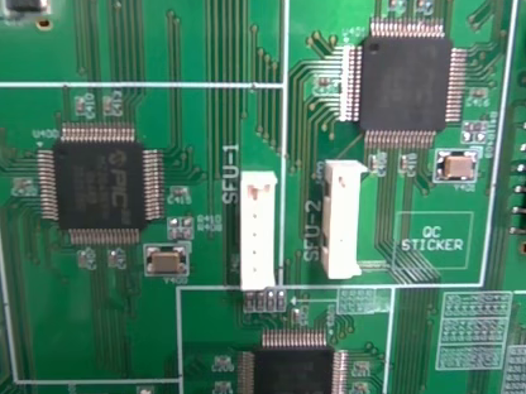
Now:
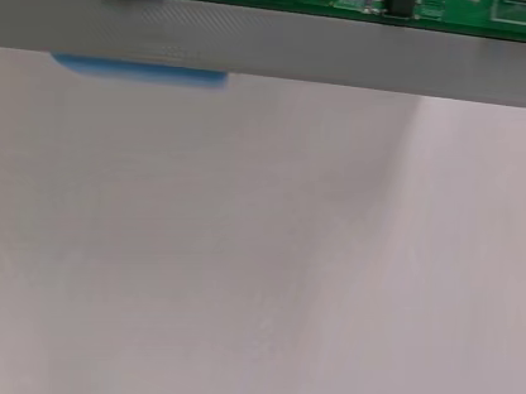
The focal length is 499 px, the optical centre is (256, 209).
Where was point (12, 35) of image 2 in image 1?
out of view
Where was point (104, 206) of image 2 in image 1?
hidden
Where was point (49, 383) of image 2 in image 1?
out of view
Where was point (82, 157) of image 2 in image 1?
hidden
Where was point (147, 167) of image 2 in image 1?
hidden
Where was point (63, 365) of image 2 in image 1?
out of view
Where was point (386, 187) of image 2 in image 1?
hidden
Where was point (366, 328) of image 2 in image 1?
out of view
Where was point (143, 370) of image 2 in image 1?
out of view
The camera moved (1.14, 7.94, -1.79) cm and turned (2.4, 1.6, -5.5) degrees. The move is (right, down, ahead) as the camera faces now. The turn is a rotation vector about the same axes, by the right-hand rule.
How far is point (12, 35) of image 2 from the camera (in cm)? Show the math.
In image 1: out of view, so can't triangulate
Estimated depth ≈ 8.3 cm
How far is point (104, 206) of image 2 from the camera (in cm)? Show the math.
In image 1: hidden, so can't triangulate
Estimated depth ≈ 23.3 cm
